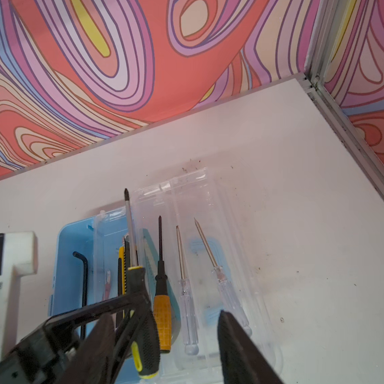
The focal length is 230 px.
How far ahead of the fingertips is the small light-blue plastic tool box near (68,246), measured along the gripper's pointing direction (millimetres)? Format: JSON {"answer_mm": 297}
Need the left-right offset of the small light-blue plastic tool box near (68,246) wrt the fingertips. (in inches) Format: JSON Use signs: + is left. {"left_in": 7.0}
